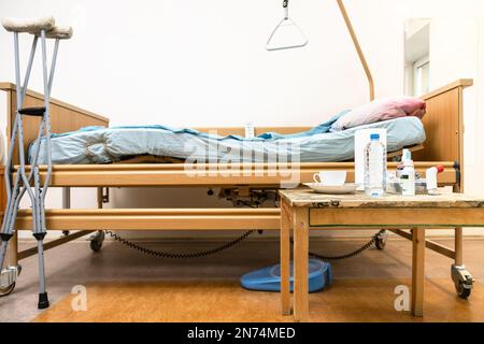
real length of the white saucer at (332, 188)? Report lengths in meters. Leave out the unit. 0.17
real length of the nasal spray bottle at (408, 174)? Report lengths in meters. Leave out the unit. 0.15
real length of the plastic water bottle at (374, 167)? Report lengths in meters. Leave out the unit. 0.21
